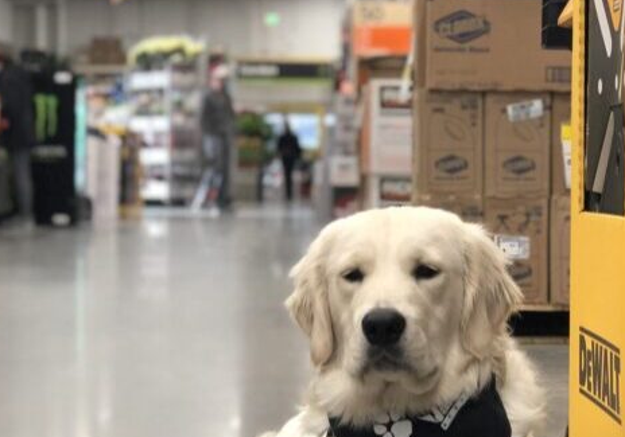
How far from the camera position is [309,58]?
3986 centimetres

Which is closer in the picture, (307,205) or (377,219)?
(377,219)

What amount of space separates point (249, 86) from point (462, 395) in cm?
3765

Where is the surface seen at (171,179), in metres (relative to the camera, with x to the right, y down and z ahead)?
(-3.08, -0.85, 30.81)

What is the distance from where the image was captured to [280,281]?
10729mm

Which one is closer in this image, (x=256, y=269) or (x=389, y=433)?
(x=389, y=433)

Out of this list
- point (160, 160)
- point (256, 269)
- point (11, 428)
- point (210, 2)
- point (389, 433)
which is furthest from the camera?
point (210, 2)

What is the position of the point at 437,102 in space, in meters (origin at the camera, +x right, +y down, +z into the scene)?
(0.63, -0.58, 7.12)

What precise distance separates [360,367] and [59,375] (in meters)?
3.29

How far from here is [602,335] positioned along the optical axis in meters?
3.21

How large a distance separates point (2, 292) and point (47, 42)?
101 ft

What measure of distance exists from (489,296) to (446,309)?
130 millimetres

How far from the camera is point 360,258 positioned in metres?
2.70

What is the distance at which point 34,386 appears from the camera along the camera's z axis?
17.8 feet

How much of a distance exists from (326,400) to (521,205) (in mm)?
4460

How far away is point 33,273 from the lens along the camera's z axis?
38.1 feet

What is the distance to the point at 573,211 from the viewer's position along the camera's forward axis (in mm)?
3551

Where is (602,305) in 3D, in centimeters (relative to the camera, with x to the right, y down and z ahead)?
(66, 20, 321)

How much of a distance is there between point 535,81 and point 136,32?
112 ft

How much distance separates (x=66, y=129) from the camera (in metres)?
22.4

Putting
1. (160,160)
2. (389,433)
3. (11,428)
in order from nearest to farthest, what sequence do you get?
(389,433), (11,428), (160,160)

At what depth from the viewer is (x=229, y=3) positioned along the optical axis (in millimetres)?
41010

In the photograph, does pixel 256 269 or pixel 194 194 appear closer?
pixel 256 269
